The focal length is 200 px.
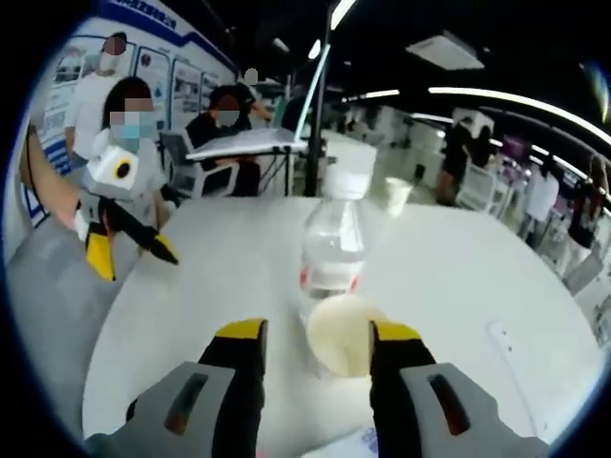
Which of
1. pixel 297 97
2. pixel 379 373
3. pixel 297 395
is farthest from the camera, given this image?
pixel 297 97

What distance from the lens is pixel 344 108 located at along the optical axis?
3.844m

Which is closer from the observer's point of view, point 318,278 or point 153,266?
point 318,278

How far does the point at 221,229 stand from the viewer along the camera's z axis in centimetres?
37.4

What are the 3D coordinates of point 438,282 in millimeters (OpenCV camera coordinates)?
(217, 88, 302)

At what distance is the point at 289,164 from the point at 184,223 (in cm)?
129.5

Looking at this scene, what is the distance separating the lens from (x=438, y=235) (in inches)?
17.80

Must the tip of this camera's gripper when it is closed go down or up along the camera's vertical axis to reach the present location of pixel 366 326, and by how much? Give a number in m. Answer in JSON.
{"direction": "down", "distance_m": 0.020}

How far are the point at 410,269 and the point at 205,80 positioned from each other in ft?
13.022

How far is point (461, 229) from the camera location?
503 mm

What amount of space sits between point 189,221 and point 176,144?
1149 millimetres

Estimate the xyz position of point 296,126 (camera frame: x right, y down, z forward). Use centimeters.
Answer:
(-4.2, -23.3, 39.6)

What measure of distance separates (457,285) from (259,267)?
1.149 ft

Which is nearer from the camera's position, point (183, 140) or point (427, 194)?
point (183, 140)

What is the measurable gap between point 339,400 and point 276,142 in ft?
1.507

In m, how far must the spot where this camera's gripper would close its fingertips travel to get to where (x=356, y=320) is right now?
0.035

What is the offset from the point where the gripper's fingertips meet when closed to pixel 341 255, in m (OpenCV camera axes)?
(0.009, -0.038, 0.027)

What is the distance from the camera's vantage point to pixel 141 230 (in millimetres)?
197

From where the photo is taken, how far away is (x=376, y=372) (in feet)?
0.238

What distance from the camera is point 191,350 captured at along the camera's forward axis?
165 mm

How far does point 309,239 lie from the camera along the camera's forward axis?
0.165 m

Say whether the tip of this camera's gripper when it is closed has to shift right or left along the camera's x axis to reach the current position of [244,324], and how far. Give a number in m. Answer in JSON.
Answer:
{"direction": "left", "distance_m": 0.048}

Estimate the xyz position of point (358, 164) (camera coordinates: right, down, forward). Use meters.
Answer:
(0.419, -0.669, 1.866)

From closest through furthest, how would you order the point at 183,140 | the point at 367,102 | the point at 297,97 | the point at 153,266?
the point at 153,266 → the point at 297,97 → the point at 183,140 → the point at 367,102

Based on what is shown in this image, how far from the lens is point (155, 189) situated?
1.941 ft

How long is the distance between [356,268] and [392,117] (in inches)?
192.41

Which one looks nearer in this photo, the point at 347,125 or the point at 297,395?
the point at 297,395
